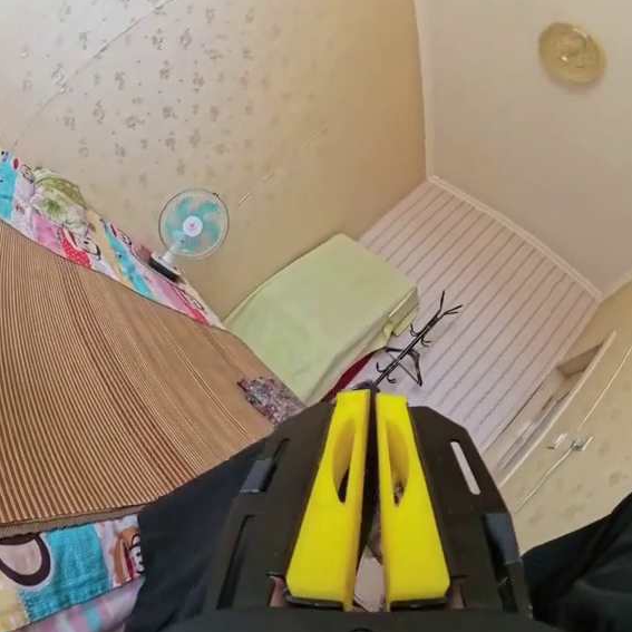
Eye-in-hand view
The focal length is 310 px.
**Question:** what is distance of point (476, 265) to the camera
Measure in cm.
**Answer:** ~264.8 cm

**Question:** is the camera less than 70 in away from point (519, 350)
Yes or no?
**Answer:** no

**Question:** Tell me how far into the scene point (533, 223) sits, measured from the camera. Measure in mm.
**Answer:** ~2438 mm

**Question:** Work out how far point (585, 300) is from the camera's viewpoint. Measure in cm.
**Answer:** ~228.1 cm

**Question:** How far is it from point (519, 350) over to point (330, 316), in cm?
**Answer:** ~159.9 cm

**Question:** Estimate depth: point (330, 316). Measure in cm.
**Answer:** ~228.4 cm

